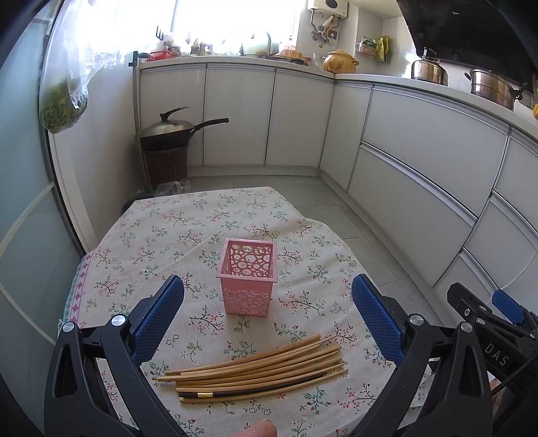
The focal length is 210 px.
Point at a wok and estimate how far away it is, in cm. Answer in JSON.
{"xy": [167, 134], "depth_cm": 79.7}
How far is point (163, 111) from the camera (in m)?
0.975
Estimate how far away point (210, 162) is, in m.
1.261
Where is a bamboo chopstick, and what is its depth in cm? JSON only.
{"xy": [316, 337], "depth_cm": 27.8}
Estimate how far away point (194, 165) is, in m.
1.244
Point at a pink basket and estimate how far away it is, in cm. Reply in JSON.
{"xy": [247, 270], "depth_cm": 32.9}
